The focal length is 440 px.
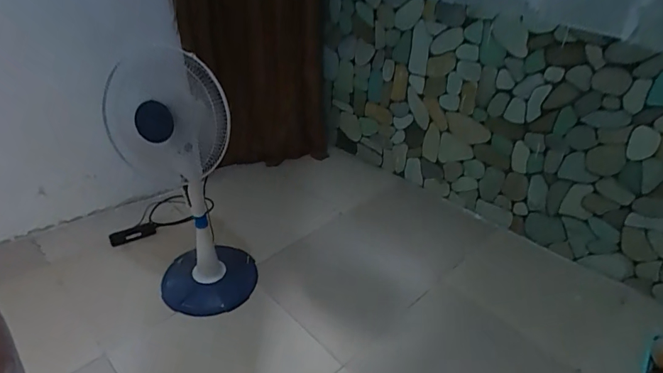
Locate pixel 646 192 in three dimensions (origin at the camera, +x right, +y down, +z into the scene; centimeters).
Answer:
(127.4, 2.3, 177.6)

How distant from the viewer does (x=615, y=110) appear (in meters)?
1.895

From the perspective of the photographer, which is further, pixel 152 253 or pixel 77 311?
pixel 152 253

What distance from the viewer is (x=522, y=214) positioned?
2252 millimetres

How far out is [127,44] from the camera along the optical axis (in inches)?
50.79

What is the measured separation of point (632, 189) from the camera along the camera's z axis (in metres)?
1.845

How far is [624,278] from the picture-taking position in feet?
6.602

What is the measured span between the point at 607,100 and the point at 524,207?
0.631m

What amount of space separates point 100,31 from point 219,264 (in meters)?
1.002

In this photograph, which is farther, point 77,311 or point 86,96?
point 77,311

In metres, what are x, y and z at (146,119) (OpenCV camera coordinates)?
(-0.506, -0.183, 1.203)

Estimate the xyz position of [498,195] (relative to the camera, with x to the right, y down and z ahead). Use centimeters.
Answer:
(88.6, 4.9, 232.5)

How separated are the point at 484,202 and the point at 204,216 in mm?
1503

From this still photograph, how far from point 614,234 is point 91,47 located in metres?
2.208

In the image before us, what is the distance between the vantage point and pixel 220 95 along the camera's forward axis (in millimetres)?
1222

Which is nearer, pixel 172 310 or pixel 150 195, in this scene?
pixel 172 310

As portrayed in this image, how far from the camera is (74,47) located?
56.29 inches

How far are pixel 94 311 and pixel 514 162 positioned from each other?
2.012 meters

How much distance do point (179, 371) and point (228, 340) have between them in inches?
7.74

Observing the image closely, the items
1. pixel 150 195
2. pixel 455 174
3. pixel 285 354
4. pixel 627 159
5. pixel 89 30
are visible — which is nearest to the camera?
pixel 89 30

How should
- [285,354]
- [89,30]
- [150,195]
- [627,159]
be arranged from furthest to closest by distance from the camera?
[150,195]
[627,159]
[285,354]
[89,30]

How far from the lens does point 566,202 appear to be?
82.24 inches

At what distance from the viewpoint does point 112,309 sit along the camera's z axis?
5.701 feet
